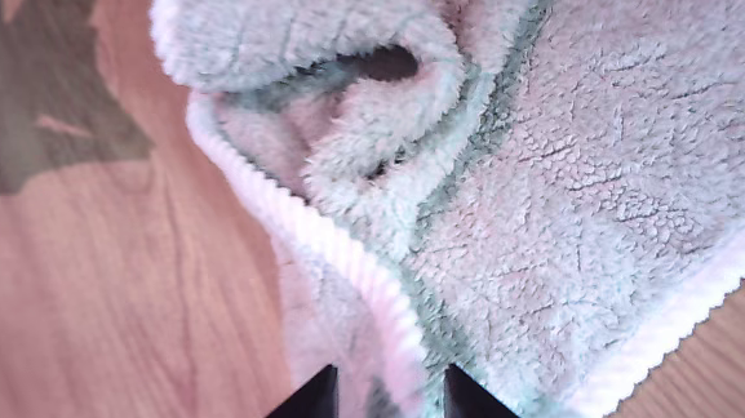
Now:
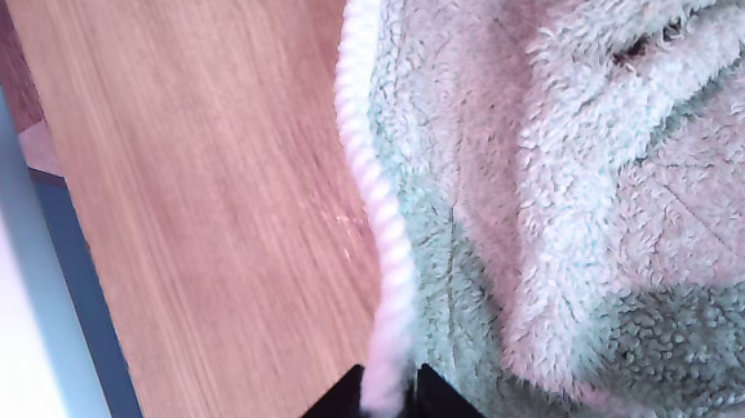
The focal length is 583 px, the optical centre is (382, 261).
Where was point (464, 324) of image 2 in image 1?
out of view
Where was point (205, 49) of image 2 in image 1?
[56, 252]
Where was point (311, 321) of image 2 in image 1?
out of view
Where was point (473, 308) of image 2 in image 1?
out of view
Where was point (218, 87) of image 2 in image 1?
[65, 281]
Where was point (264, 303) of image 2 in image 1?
out of view
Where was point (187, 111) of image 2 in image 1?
[39, 303]
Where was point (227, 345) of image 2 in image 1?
out of view
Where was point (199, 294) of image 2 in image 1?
out of view
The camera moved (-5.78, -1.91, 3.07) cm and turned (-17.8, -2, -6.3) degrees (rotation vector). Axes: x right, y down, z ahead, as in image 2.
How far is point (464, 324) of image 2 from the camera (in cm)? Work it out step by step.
Same point in image 1: out of view, so can't triangulate
Depth: about 15.2 cm
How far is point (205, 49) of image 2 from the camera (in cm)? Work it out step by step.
Same point in image 1: (56, 252)
Lens distortion: small
Without the rotation = (56, 252) rotated by (17.8, 2, 6.3) degrees = (76, 29)
Shift in x = 76 - 205 = -129 px
Pixels from centre = 76 - 382 = -306 px
Depth = (focal length * move right - pixels from centre * move ahead) / shift = (583 * (-5.78) - (-306) * 3.07) / (-129) = (-3369.74 - (-939.42)) / (-129) = -2430.32 / (-129) = 18.8 cm
